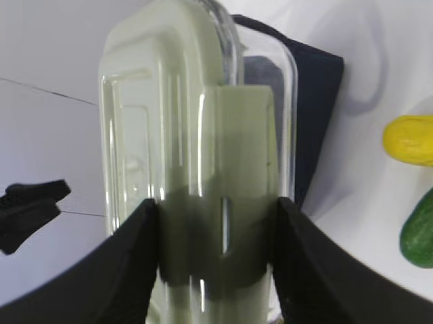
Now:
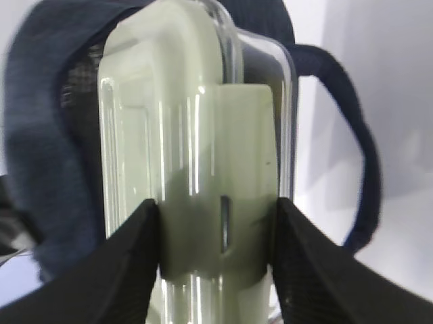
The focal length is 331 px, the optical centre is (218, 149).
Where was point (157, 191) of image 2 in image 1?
moved
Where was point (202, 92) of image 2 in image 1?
moved
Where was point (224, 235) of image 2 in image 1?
moved
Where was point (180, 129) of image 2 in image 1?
moved
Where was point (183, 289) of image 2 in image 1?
moved
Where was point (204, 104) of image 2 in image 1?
moved
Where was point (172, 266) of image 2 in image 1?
moved
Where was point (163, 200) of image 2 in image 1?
moved
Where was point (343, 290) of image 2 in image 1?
on the gripper
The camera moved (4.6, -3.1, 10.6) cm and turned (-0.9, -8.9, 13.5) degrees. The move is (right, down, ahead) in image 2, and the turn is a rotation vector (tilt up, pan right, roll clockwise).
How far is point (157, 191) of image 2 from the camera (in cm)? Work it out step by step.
Same point in image 1: it moved, so can't triangulate
Depth by eye: about 10.4 cm
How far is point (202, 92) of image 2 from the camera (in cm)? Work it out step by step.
Same point in image 1: it moved, so can't triangulate
Depth by eye: about 9.0 cm
